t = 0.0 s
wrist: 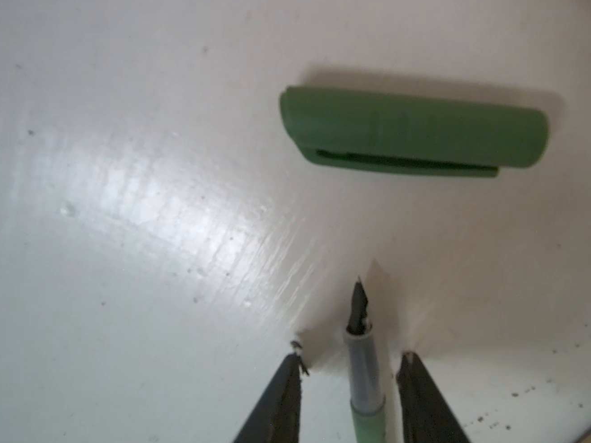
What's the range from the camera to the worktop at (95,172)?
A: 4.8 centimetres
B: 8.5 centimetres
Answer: B: 8.5 centimetres
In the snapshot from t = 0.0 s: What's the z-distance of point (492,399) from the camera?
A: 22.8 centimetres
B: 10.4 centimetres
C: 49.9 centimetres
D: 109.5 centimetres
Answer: B: 10.4 centimetres
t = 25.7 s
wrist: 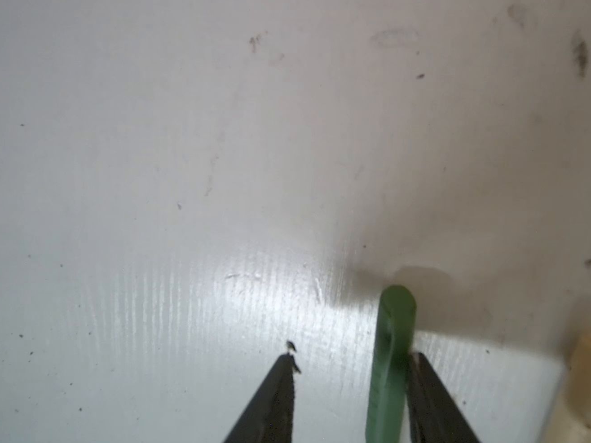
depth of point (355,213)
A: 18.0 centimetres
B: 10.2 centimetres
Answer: B: 10.2 centimetres
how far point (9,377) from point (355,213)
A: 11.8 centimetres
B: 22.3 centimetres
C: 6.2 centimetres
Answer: B: 22.3 centimetres
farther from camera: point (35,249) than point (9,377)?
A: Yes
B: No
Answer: B: No
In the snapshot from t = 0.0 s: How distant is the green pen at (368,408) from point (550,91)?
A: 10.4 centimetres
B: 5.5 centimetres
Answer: A: 10.4 centimetres
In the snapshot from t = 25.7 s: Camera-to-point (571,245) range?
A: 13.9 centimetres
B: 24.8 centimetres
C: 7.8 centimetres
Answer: C: 7.8 centimetres
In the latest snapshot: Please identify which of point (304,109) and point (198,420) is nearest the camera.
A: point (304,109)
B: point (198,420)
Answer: A: point (304,109)
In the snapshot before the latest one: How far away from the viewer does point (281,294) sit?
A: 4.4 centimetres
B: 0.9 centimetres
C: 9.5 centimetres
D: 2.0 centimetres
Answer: C: 9.5 centimetres
